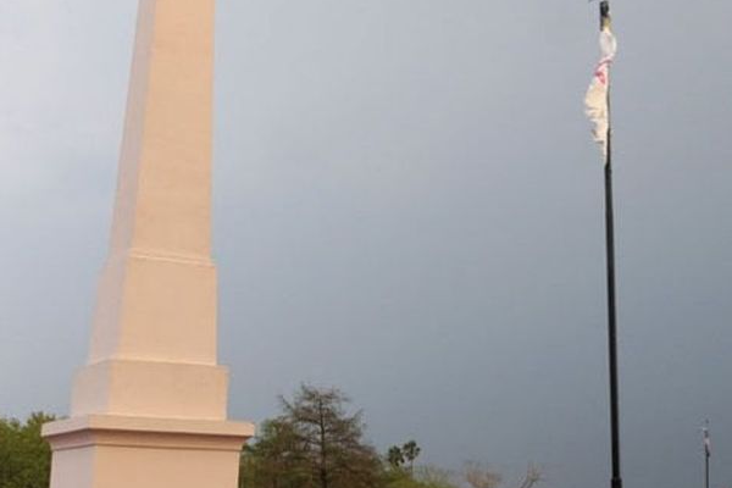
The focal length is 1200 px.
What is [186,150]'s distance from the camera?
15337 millimetres

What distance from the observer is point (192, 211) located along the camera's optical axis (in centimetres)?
1527

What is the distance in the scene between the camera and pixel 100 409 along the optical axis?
568 inches

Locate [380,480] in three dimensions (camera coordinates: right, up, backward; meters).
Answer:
(0.80, -11.76, -60.46)

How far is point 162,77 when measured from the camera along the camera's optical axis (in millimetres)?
15230

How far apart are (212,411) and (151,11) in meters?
4.99

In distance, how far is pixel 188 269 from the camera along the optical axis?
1513 cm

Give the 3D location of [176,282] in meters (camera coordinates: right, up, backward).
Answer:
(-2.23, -0.46, -15.00)

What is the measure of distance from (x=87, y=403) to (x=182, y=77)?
4.09 meters

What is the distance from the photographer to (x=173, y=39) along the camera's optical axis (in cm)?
1539

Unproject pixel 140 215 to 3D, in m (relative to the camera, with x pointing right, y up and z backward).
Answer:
(-2.62, 0.35, -14.91)

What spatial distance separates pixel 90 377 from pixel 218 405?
4.91 ft

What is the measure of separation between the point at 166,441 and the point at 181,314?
1564 mm

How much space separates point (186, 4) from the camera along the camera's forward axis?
15.6 m

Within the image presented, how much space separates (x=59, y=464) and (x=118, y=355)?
5.74 feet

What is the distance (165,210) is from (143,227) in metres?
0.35

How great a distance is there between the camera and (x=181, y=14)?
15510mm

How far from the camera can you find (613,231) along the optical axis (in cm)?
2074
